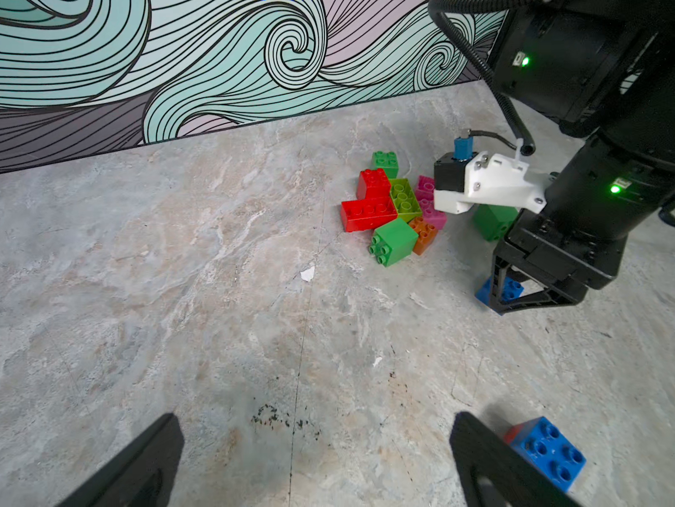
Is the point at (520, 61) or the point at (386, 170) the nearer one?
point at (520, 61)
